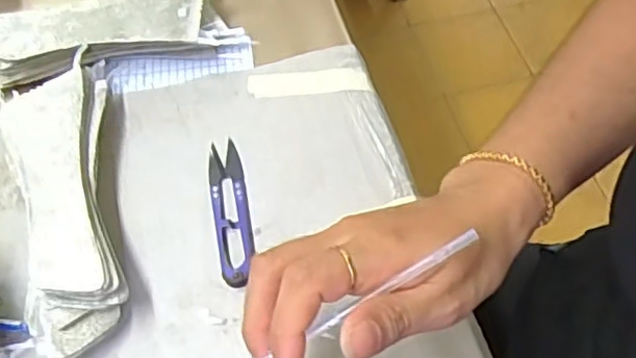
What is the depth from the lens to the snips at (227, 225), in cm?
41.8
